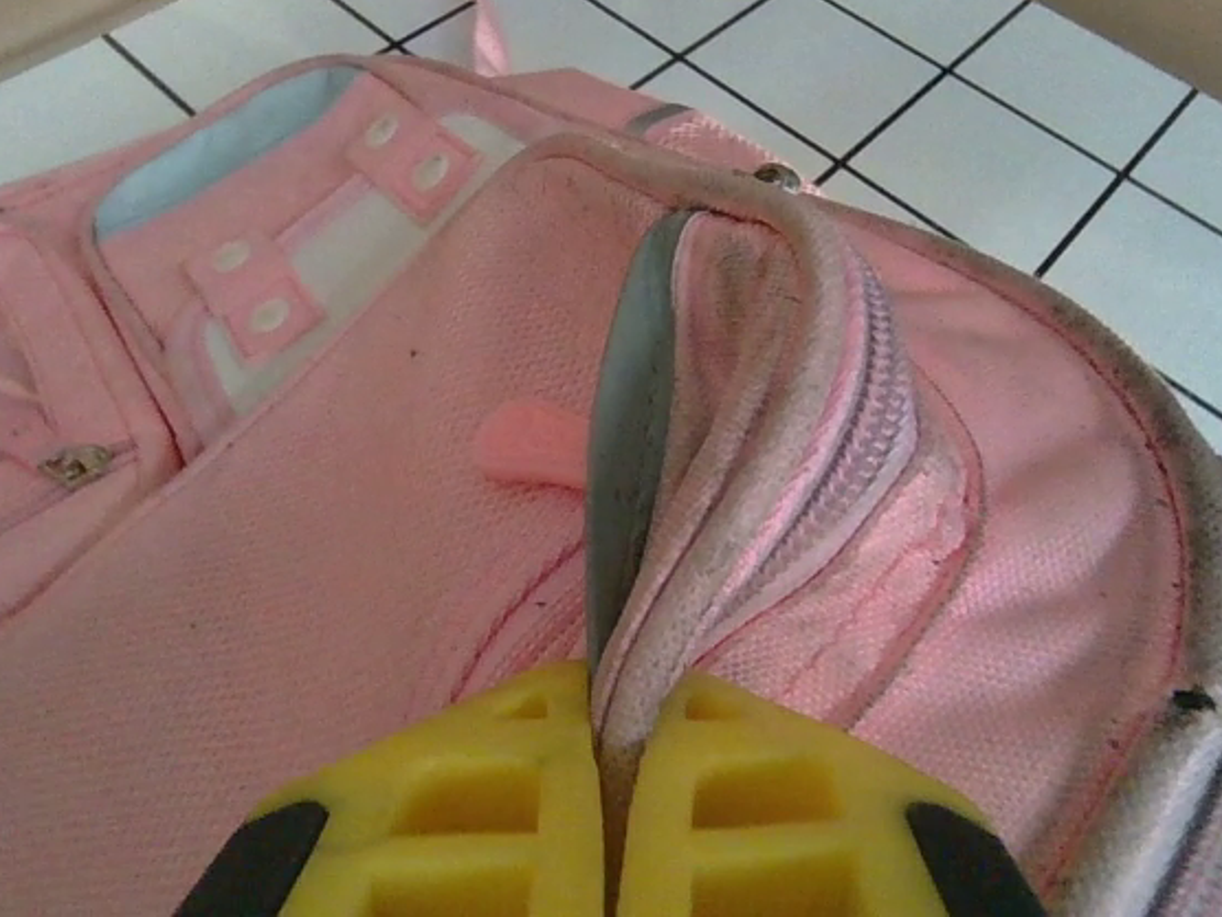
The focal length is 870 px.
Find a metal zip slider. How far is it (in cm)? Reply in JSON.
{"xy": [82, 465], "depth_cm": 28.1}
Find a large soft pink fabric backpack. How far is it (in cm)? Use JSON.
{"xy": [291, 405], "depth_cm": 27.6}
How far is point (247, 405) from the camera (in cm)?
28.9
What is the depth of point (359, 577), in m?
0.242
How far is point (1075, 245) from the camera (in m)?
0.391
